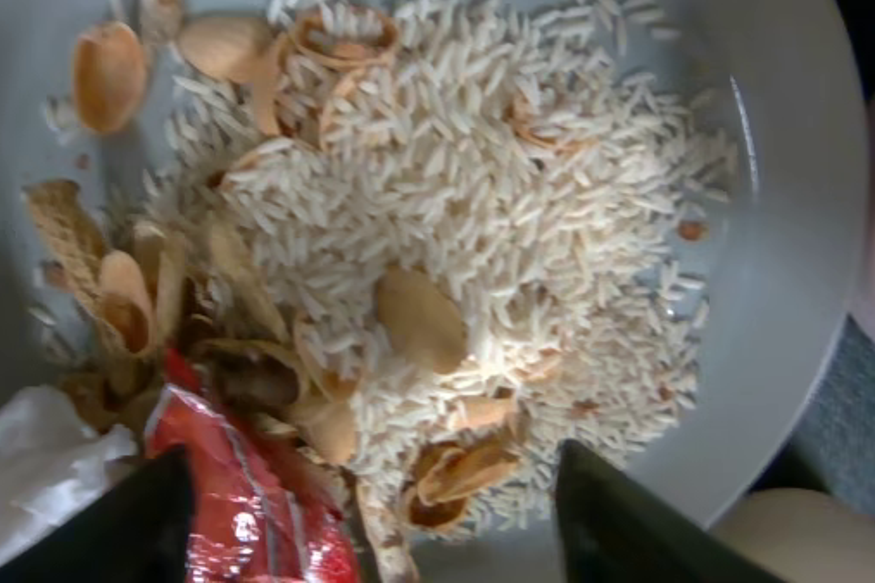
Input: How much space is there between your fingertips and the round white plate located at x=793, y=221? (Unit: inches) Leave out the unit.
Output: 3.9
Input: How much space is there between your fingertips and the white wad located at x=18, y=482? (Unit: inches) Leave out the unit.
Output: 2.6
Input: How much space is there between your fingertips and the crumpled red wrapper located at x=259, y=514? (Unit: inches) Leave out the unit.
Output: 0.8
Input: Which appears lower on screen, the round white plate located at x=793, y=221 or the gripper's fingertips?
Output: the gripper's fingertips
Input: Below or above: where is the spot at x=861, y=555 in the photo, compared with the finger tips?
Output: below
